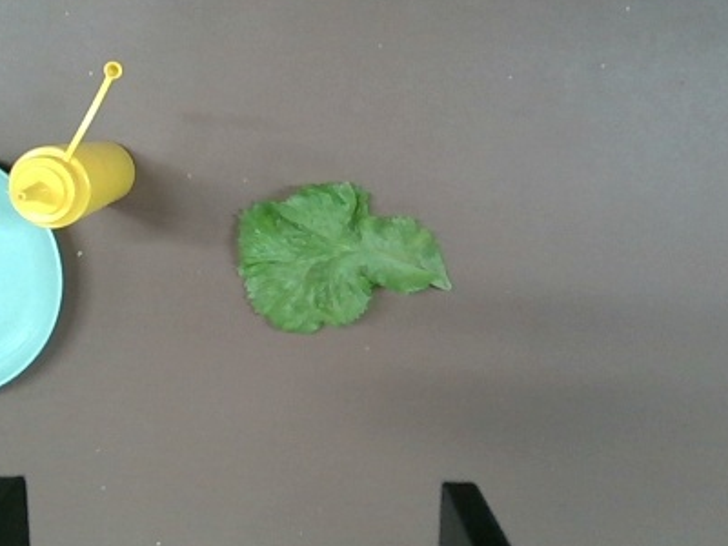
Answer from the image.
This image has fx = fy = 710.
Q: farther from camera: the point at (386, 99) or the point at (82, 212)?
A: the point at (386, 99)
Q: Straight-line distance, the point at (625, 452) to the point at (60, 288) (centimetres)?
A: about 48 centimetres
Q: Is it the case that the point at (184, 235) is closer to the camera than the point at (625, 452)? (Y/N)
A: Y
